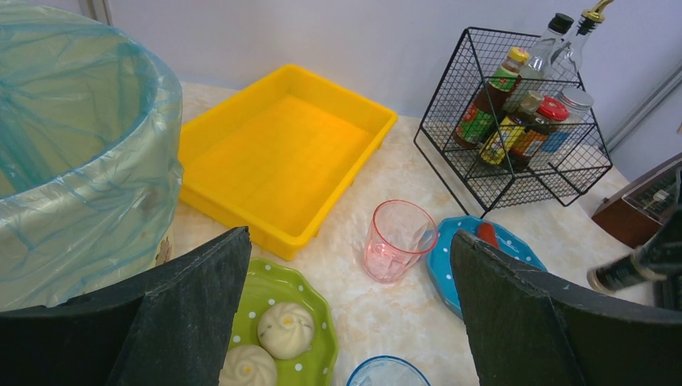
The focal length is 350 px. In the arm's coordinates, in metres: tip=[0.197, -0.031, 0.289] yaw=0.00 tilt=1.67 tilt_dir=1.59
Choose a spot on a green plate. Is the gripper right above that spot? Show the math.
Green plate: at (276, 283)
Where the gripper would land: below the image
Error right in the image ≈ -0.025 m
Error up in the image ≈ 0.130 m
Image right, in the arm's axes = (cos(yaw), sin(yaw)) = (cos(0.00), sin(0.00)) = (1.000, 0.000)
Image up, in the arm's axes = (-sin(yaw), cos(yaw)) = (0.000, 1.000)
Move = error right × image right + error up × image up = -0.025 × (1.000, 0.000) + 0.130 × (0.000, 1.000) = (-0.025, 0.130) m
New position = tip + move = (0.197, -0.031) + (-0.025, 0.130) = (0.172, 0.099) m
Distance to move = √((-0.025)² + 0.130²) = 0.132 m
Lined up (within 0.02 m)? 0.132 ≥ 0.02, so no
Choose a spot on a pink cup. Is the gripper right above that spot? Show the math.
Pink cup: at (404, 229)
Where the gripper would land: below the image
Error right in the image ≈ 0.132 m
Error up in the image ≈ 0.210 m
Image right, in the arm's axes = (cos(yaw), sin(yaw)) = (cos(0.00), sin(0.00)) = (1.000, 0.000)
Image up, in the arm's axes = (-sin(yaw), cos(yaw)) = (0.000, 1.000)
Move = error right × image right + error up × image up = 0.132 × (1.000, 0.000) + 0.210 × (0.000, 1.000) = (0.132, 0.210) m
New position = tip + move = (0.197, -0.031) + (0.132, 0.210) = (0.329, 0.179) m
Distance to move = √(0.132² + 0.210²) = 0.248 m
Lined up (within 0.02 m)? 0.248 ≥ 0.02, so no
